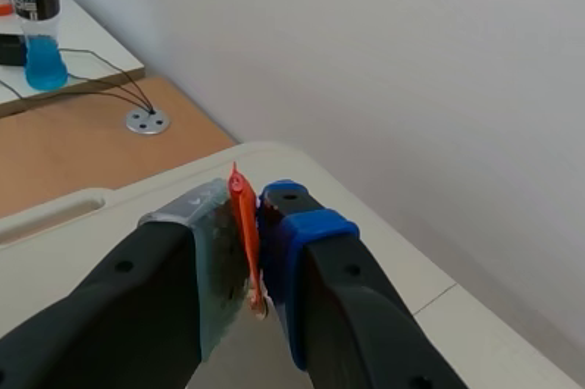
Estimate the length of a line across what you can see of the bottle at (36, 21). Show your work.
Physical span: about 5.8 cm
Edges: (22, 24), (58, 18)
Apparent span = sqrt((58 - 22)^2 + (24 - 18)^2) = 36 px
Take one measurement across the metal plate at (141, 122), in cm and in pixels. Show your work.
Physical span: about 7.3 cm
Edges: (125, 121), (169, 121)
Apparent span = 169 - 125 = 44 px
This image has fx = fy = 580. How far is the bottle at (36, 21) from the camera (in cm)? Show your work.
Distance from the camera = focal length * physical span / apparent span = 580 * 5.8 / 36 = 93.4 cm
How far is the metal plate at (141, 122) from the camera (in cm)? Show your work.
Distance from the camera = focal length * physical span / apparent span = 580 * 7.3 / 44 = 96.2 cm
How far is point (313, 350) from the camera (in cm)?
9.9
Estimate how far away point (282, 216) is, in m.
0.110
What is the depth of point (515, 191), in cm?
61.3
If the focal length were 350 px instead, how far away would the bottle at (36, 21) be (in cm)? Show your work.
Distance from the camera = focal length * physical span / apparent span = 350 * 5.8 / 36 = 56.4 cm
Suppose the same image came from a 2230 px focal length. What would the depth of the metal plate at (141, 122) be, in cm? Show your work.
Distance from the camera = focal length * physical span / apparent span = 2230 * 7.3 / 44 = 370.0 cm
